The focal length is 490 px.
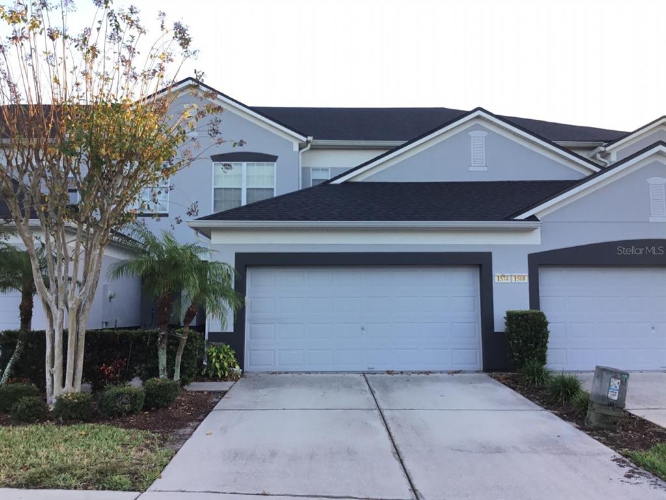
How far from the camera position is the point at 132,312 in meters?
15.0

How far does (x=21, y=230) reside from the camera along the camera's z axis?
7.18 meters

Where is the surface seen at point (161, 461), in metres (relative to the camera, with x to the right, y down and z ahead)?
(-1.87, 2.32, 5.38)

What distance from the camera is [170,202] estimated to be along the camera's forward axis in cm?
1317

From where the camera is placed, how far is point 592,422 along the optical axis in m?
6.93

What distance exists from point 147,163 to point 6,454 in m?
4.09

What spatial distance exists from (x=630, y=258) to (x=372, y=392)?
6686mm

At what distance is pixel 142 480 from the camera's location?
4.89 m

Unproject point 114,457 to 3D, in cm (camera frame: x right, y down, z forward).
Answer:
(-240, 228, 540)

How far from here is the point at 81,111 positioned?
6934 millimetres

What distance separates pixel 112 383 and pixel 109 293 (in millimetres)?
5368

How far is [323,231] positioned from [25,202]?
5721 millimetres

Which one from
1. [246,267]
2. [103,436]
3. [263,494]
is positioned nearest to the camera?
[263,494]

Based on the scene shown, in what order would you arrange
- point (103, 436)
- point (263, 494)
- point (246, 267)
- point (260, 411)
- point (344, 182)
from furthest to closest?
point (344, 182) → point (246, 267) → point (260, 411) → point (103, 436) → point (263, 494)

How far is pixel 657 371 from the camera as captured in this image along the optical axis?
10.9 m

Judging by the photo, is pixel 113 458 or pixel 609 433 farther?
pixel 609 433

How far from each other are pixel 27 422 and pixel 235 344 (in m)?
4.31

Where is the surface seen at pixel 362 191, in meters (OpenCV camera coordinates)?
(0.78, -1.54, 13.01)

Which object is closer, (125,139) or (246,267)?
(125,139)

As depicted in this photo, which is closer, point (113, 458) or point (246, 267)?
point (113, 458)

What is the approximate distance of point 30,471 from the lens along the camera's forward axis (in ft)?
16.2

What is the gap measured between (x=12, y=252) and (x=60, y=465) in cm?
502

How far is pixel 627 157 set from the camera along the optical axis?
1102 cm
